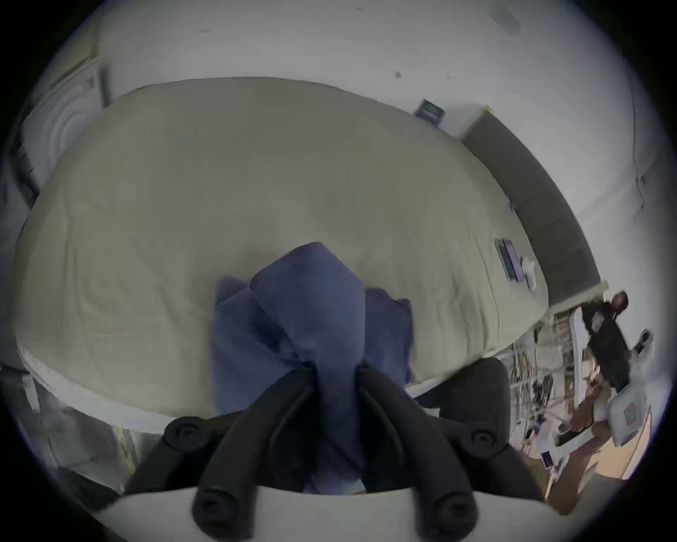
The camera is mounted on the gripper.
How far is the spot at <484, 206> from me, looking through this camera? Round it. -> about 0.59 m
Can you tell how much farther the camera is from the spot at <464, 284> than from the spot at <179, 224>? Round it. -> about 0.16 m
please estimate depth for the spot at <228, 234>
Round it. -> about 0.25 m
